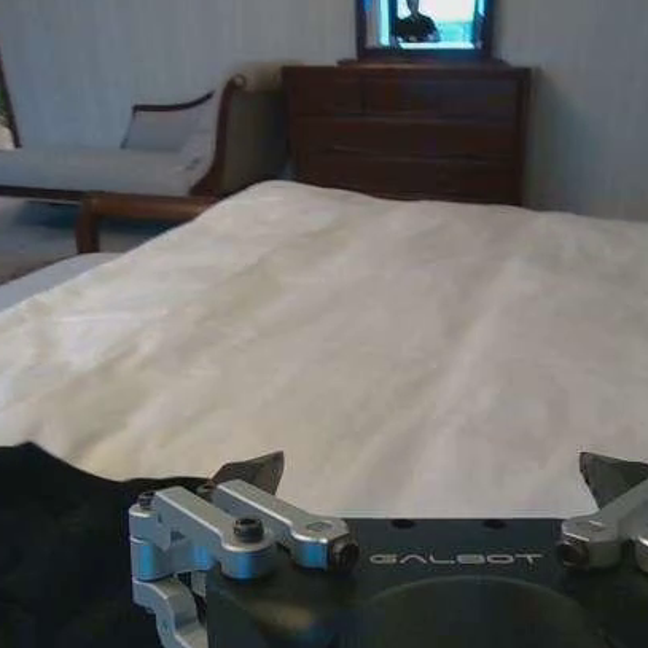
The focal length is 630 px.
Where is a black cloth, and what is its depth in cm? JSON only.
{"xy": [413, 29], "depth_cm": 313.7}
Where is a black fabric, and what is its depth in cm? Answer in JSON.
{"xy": [16, 564], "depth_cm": 40.2}
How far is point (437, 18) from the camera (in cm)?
308.9
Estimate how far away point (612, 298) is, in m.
0.883
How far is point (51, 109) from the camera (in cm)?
387.7
